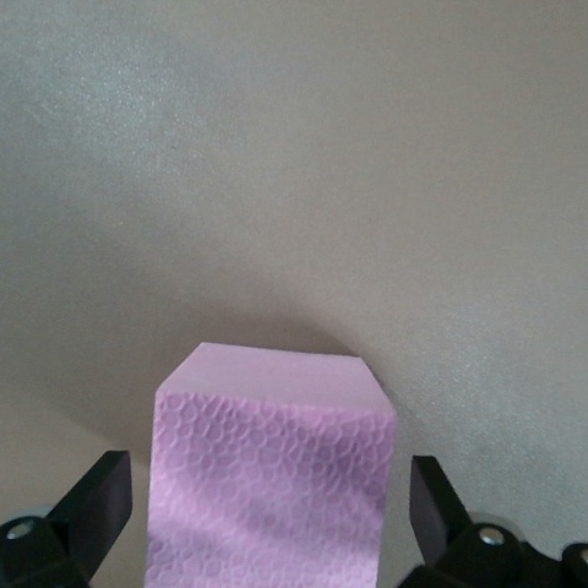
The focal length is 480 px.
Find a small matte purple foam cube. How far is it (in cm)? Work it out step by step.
Pixel: (271, 453)
Endpoints: (152, 463), (386, 479)
Size in pixels = √((386 - 152)² + (479 - 463)²) = 235 px
True size ≈ 5.9 cm
Distance from the camera = focal length · true size / size in pixels = 480 · 5.9 / 235 = 12.1 cm
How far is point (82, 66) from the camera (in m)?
0.165
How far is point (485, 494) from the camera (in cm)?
18.6
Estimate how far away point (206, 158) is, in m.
0.170
